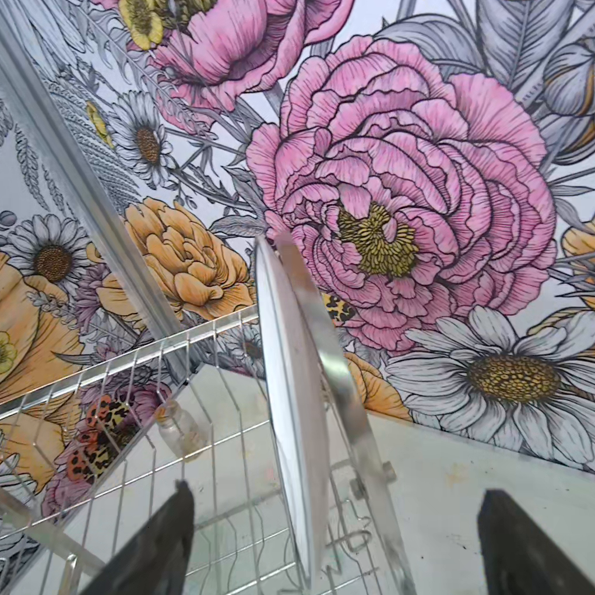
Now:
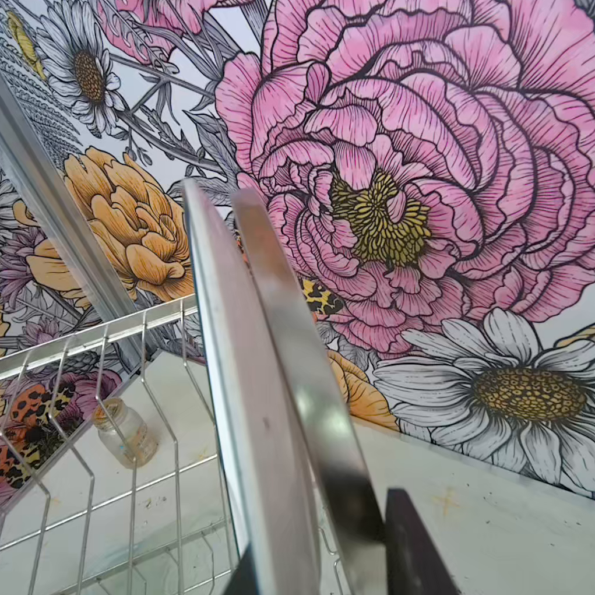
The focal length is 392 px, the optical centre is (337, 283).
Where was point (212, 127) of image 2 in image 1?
[244, 177]
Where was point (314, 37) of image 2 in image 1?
[318, 111]
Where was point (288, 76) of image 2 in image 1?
[300, 138]
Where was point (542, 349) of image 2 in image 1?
[518, 337]
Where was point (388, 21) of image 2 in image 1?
[370, 98]
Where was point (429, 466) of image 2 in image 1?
[441, 450]
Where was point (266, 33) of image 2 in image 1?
[282, 109]
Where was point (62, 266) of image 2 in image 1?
[123, 294]
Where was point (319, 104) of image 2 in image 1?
[325, 157]
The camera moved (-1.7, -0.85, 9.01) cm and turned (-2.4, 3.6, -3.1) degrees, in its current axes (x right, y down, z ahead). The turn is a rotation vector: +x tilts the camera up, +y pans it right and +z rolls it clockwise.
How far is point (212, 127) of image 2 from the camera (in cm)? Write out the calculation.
Match in image 1: (244, 177)
Lens distortion: small, but non-square pixels can throw off triangulation
Depth by eye ≈ 37.3 cm
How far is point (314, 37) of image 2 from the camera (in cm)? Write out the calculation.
Match in image 1: (318, 111)
Lens distortion: small, but non-square pixels can throw off triangulation
Depth by eye ≈ 28.6 cm
